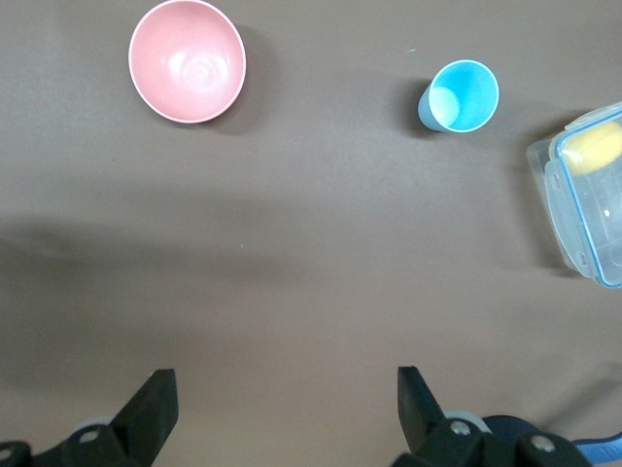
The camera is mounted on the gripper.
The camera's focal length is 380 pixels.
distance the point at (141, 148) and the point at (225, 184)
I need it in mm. about 120 mm
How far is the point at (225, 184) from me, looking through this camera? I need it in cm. about 50.2 cm
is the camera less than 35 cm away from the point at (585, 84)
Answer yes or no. no
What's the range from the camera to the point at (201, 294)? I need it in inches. about 20.8 in
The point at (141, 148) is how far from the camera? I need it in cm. about 49.4 cm
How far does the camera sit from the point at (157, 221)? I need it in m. about 0.510 m
